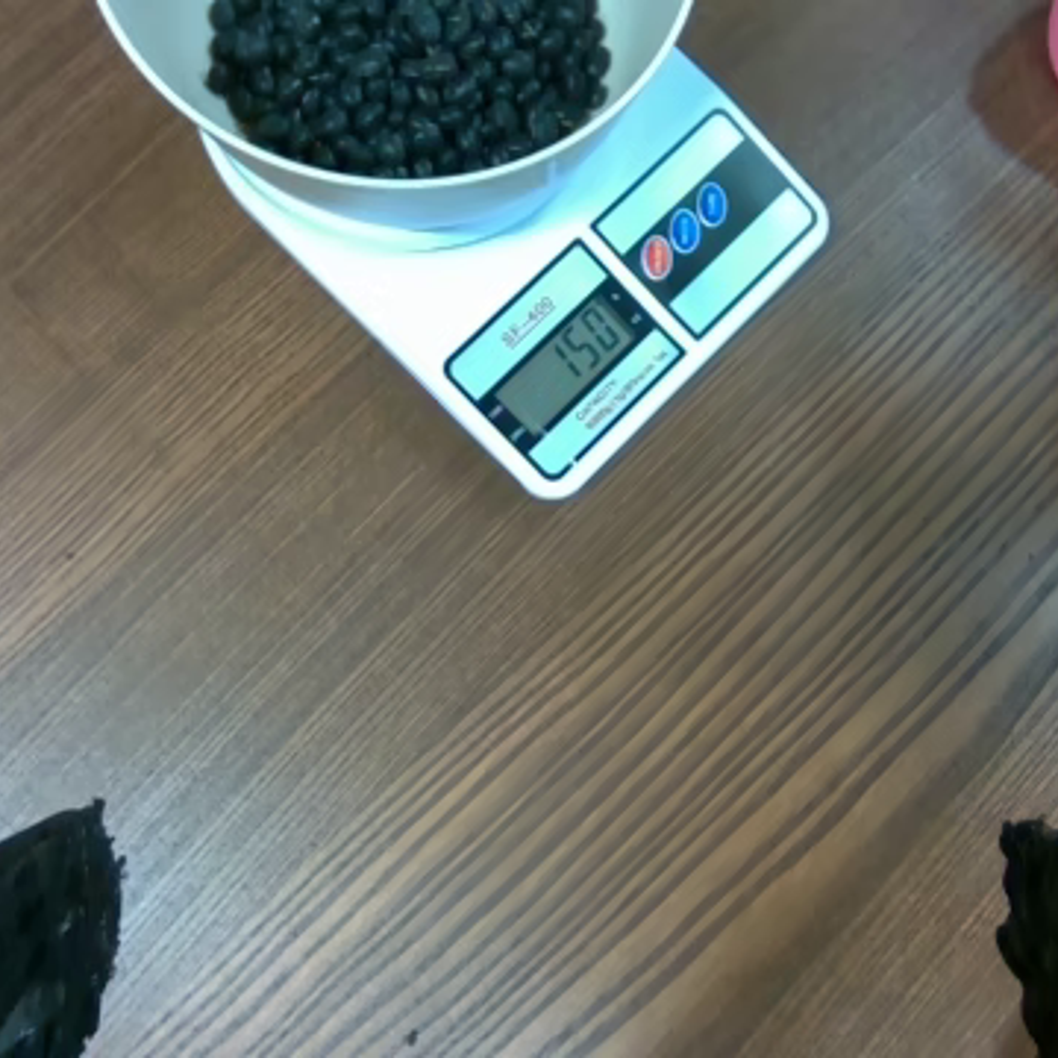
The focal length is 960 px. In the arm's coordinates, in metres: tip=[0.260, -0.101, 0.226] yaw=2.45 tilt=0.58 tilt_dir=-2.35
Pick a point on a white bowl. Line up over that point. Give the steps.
White bowl: pixel (504, 189)
Going straight down, the gripper lands at: (537, 711)
Gap right in the picture ≈ -0.014 m
Gap up in the picture ≈ 0.148 m
Picture right, in the arm's axes = (cos(yaw), sin(yaw)) = (cos(2.45), sin(2.45)) = (-0.770, 0.638)
Picture up, in the arm's axes = (-sin(yaw), cos(yaw)) = (-0.638, -0.770)
Move = gap right × picture right + gap up × picture up = -0.014 × (-0.770, 0.638) + 0.148 × (-0.638, -0.770) = (-0.084, -0.123) m
Goal = tip + move = (0.260, -0.101) + (-0.084, -0.123) = (0.176, -0.224) m
Distance to move = √((-0.084)² + (-0.123)²) = 0.149 m
Lined up to begin with (within 0.02 m)? 0.149 ≥ 0.02, so no
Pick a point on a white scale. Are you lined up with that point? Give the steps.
White scale: pixel (556, 321)
Going straight down, the gripper lands at: (537, 711)
Gap right in the picture ≈ 0.004 m
Gap up in the picture ≈ 0.133 m
Picture right, in the arm's axes = (cos(yaw), sin(yaw)) = (cos(2.45), sin(2.45)) = (-0.770, 0.638)
Picture up, in the arm's axes = (-sin(yaw), cos(yaw)) = (-0.638, -0.770)
Move = gap right × picture right + gap up × picture up = 0.004 × (-0.770, 0.638) + 0.133 × (-0.638, -0.770) = (-0.088, -0.100) m
Goal = tip + move = (0.260, -0.101) + (-0.088, -0.100) = (0.172, -0.201) m
Distance to move = √((-0.088)² + (-0.100)²) = 0.133 m
Lined up (within 0.02 m)? 0.133 ≥ 0.02, so no
